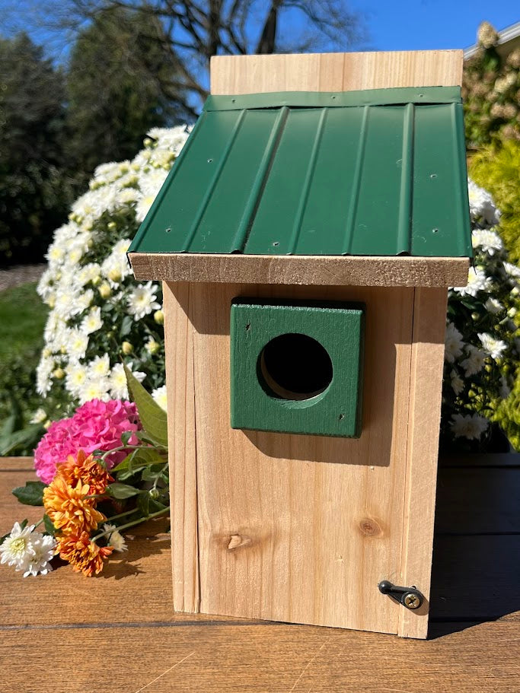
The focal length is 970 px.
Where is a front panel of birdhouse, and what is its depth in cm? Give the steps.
Position in the image: (289, 481)
Edge pixels: (283, 289), (295, 621)
Span in pixels = sqrt((295 - 283)^2 + (621 - 289)^2) = 332 px
Physical span ≈ 18.3 cm
Depth = focal length * physical span / span in pixels = 970 * 18.3 / 332 = 53.5 cm
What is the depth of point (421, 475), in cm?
51.7
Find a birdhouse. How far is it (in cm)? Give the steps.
Position in the image: (312, 334)
Edge pixels: (294, 621), (326, 55)
Span in pixels = sqrt((326 - 294)^2 + (621 - 55)^2) = 567 px
Physical span ≈ 30.7 cm
Depth = focal length * physical span / span in pixels = 970 * 30.7 / 567 = 52.5 cm
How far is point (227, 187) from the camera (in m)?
0.52
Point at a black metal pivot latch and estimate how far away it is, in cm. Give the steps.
Position in the image: (402, 594)
Edge pixels: (378, 584), (422, 602)
Span in pixels = sqrt((422 - 378)^2 + (602 - 584)^2) = 48 px
Physical span ≈ 2.6 cm
Depth = focal length * physical span / span in pixels = 970 * 2.6 / 48 = 52.5 cm
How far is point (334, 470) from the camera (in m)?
0.53
